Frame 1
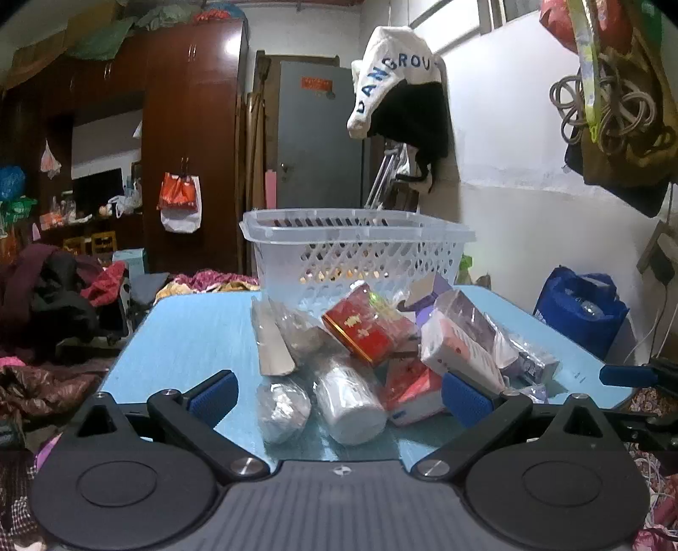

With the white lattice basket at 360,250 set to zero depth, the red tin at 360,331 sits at -8.6 cm.
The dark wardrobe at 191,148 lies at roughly 196.6 cm from the camera.
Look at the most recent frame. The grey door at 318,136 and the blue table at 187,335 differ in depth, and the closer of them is the blue table.
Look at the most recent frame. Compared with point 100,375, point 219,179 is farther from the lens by 144.4 cm.
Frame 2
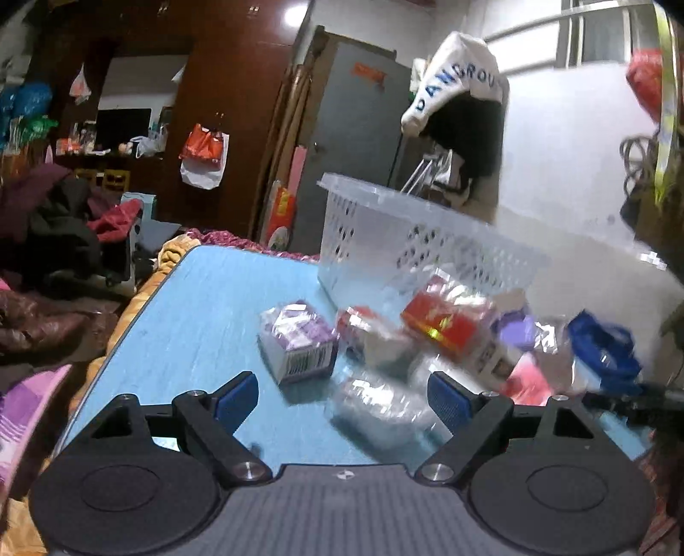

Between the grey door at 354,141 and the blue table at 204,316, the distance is 255.1 cm.
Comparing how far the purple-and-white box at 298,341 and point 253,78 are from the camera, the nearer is the purple-and-white box at 298,341.
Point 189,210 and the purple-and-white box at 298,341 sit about 232.4 cm from each other.
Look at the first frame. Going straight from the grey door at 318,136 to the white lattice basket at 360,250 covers 249.5 cm.
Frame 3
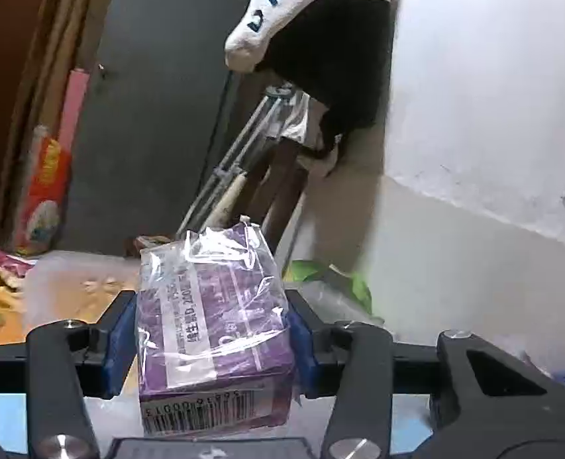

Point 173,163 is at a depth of 264.7 cm.
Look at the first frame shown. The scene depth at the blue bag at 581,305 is 60.9 cm.
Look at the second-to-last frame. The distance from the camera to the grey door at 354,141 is 240.4 cm.
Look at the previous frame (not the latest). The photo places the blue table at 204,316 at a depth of 25.2 cm.
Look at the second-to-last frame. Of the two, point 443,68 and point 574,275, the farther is point 443,68.
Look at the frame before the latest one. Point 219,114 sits 186.2 cm from the camera.
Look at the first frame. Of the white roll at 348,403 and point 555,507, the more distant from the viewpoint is the white roll at 348,403.
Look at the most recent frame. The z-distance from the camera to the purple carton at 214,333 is 13.4 cm.
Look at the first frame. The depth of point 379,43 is 101.5 cm.
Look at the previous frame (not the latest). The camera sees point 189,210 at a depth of 210.9 cm.
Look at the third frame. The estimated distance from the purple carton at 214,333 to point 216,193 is 181.2 cm.
